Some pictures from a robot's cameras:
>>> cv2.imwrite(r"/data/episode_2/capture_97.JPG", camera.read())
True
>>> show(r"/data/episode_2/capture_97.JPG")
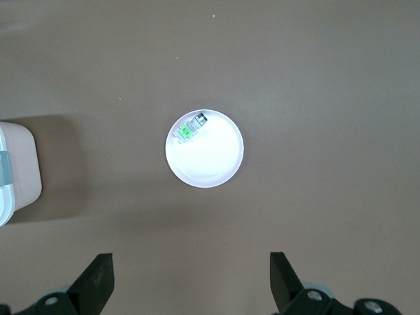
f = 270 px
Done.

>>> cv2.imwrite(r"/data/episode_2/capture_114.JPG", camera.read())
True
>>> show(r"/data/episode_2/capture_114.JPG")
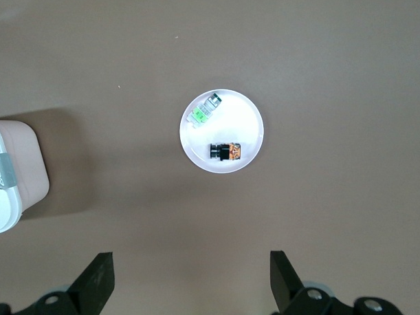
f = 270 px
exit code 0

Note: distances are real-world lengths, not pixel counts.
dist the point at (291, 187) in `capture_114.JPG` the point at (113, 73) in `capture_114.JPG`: 48.2 cm
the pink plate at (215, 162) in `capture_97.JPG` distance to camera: 64.4 cm
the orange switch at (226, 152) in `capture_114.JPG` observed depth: 58.8 cm
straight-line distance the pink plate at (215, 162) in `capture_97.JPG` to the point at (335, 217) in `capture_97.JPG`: 33.1 cm
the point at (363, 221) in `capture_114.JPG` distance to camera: 62.2 cm
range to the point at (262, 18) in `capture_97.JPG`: 62.4 cm
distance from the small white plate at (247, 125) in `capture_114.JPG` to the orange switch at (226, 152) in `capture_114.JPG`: 7.7 cm
